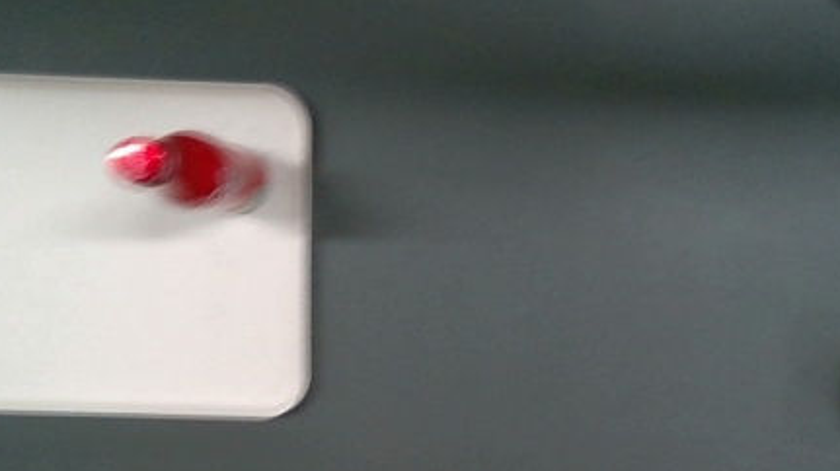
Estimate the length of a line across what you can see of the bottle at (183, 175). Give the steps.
True size ≈ 4.7 cm
Edge pixels: (175, 200), (199, 133)
Size in the image = sqrt((199 - 175)^2 + (200 - 133)^2) = 71 px
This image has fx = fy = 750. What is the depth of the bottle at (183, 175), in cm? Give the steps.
Depth = focal length * true size / size in the image = 750 * 4.7 / 71 = 49.6 cm
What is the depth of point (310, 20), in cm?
58.8
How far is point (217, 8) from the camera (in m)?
0.58
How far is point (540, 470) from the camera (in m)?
0.64
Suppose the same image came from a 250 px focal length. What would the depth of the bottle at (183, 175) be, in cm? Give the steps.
Depth = focal length * true size / size in the image = 250 * 4.7 / 71 = 16.5 cm
